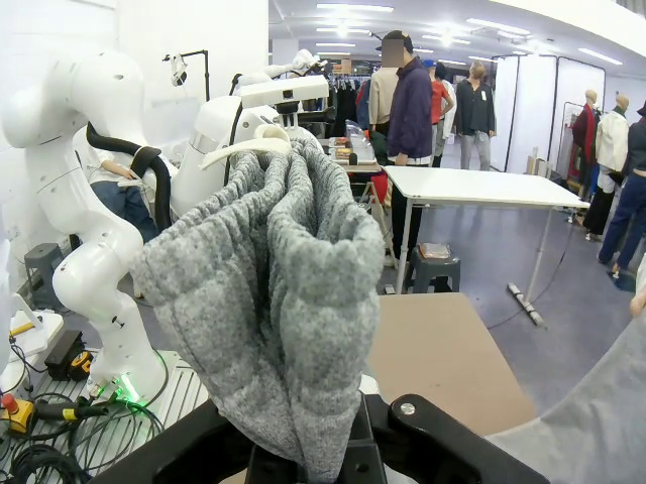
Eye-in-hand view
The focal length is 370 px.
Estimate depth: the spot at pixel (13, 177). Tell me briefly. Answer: The depth of the spot at pixel (13, 177) is 2.137m.
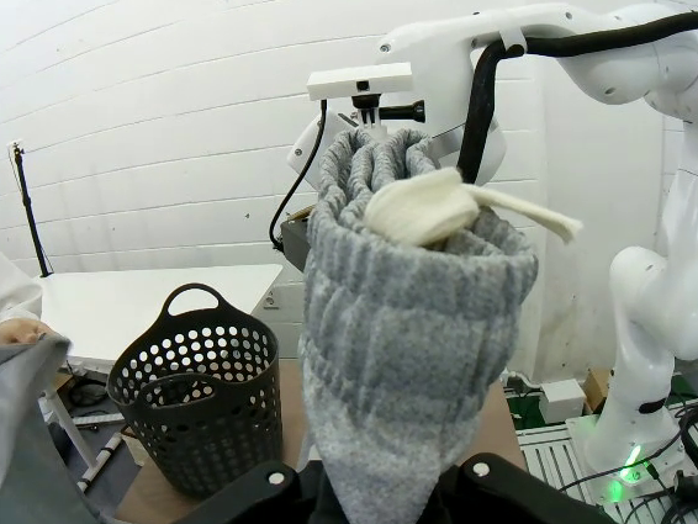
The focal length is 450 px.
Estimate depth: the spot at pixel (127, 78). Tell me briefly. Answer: The depth of the spot at pixel (127, 78) is 1.639m.
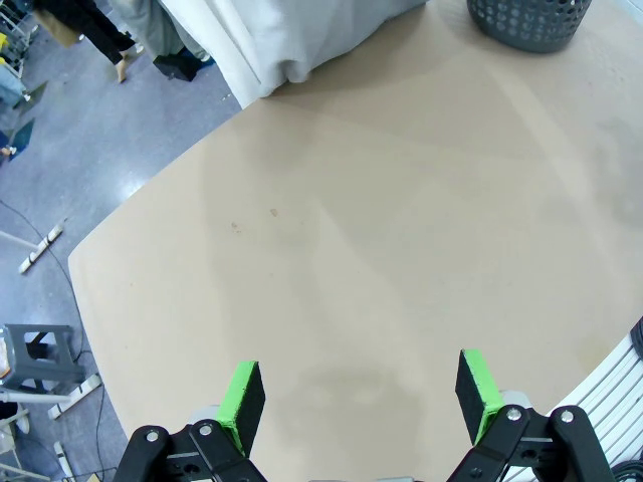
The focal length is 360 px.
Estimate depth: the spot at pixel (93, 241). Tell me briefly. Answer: The depth of the spot at pixel (93, 241) is 0.542m.
